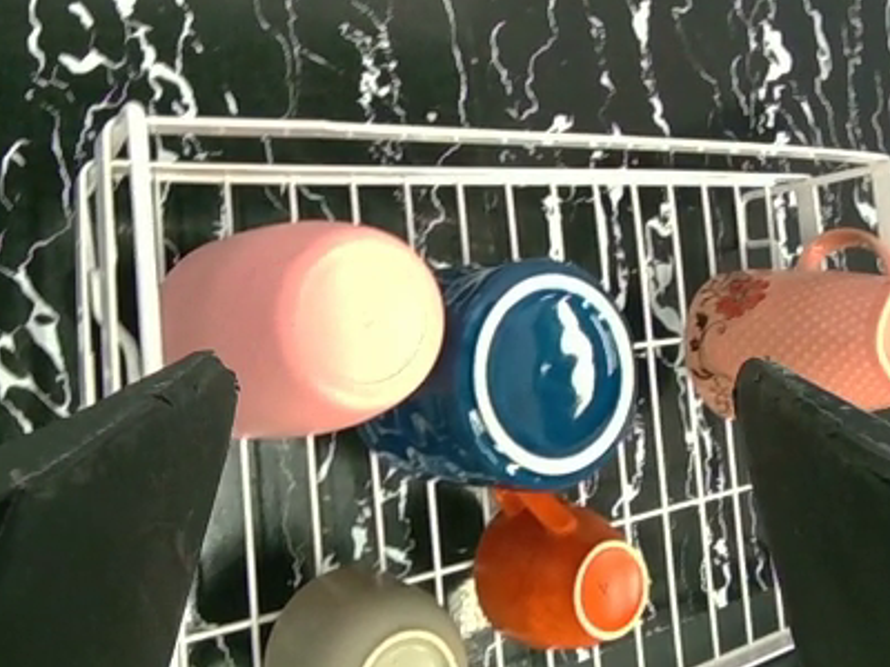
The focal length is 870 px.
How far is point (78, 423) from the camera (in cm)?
10.4
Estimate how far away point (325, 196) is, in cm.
40.7
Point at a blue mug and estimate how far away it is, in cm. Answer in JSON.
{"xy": [523, 405], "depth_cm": 29.9}
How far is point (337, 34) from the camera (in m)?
0.42
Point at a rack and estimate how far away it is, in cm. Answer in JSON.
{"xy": [653, 214], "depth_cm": 51.9}
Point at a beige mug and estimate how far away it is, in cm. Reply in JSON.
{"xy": [366, 659], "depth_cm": 28.8}
